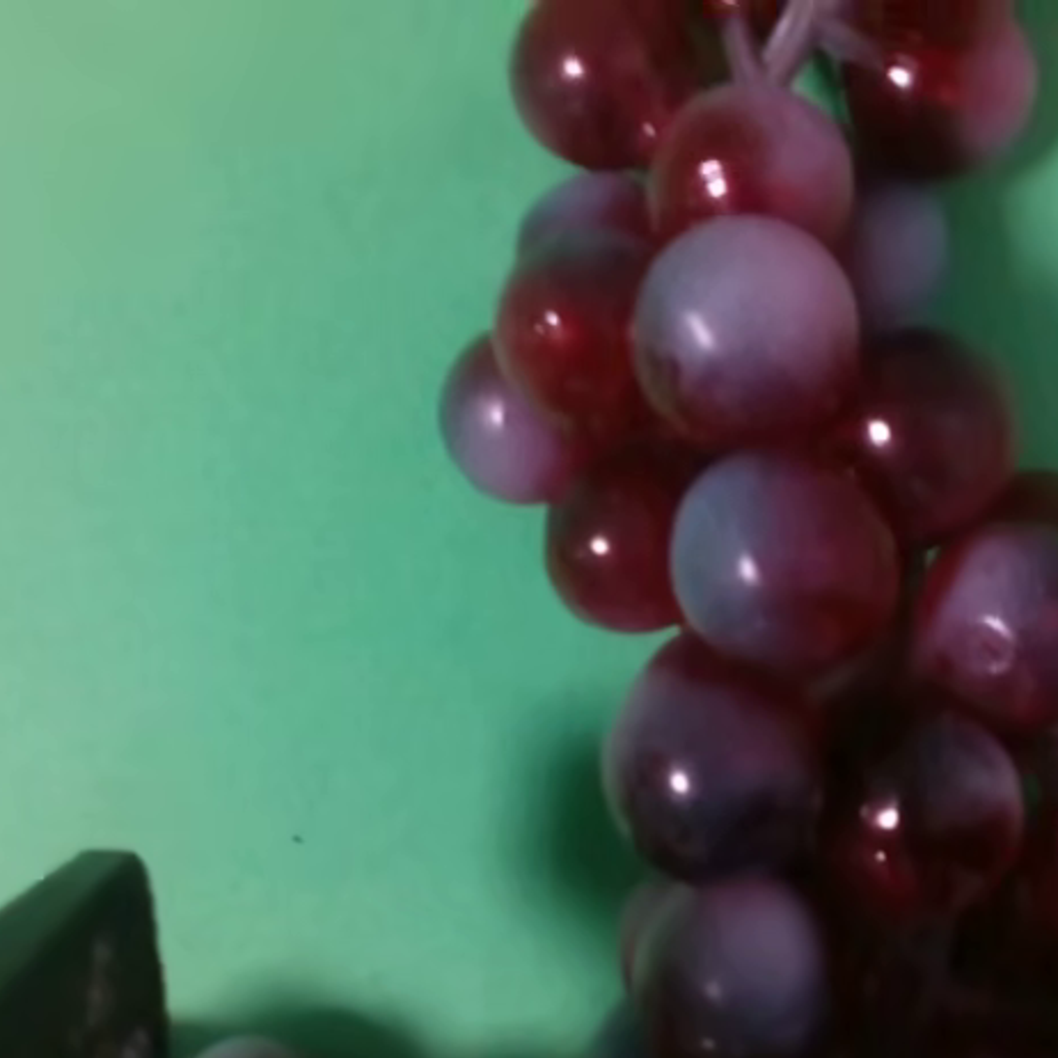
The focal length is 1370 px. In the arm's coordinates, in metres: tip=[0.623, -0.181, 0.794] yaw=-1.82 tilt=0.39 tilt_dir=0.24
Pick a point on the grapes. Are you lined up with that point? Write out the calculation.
Grapes: pixel (782, 550)
Spot straight below the gripper: (678, 912)
Offset right in the picture: about 0.011 m
Offset up in the picture: about 0.032 m
Picture right, in the arm's axes = (cos(yaw), sin(yaw)) = (cos(-1.82), sin(-1.82)) = (-0.247, -0.969)
Picture up, in the arm's axes = (-sin(yaw), cos(yaw)) = (0.969, -0.247)
Move = offset right * picture right + offset up * picture up = 0.011 * (-0.247, -0.969) + 0.032 * (0.969, -0.247) = (0.028, -0.019) m
New position = tip + move = (0.623, -0.181) + (0.028, -0.019) = (0.651, -0.200) m
Length of the move = sqrt(0.028^2 + (-0.019)^2) = 0.034 m
Lined up (within 0.02 m)? 0.034 >= 0.02, so no
